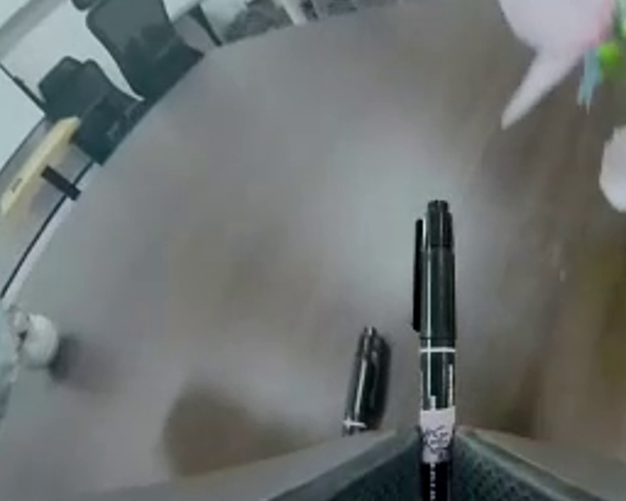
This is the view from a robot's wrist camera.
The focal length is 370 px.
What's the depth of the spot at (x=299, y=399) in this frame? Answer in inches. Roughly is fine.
8
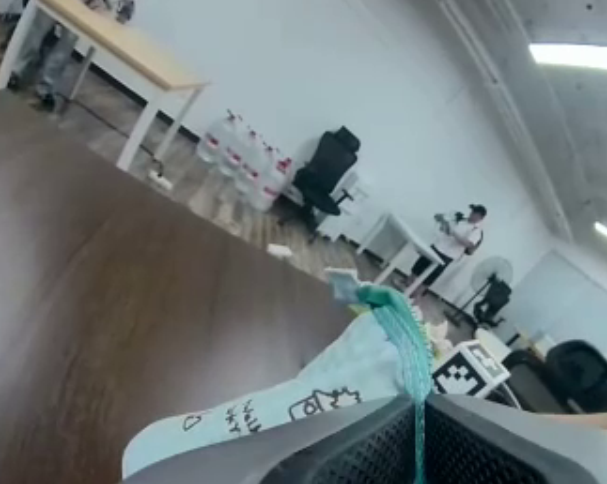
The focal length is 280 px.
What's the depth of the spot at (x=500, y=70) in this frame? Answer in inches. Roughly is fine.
106
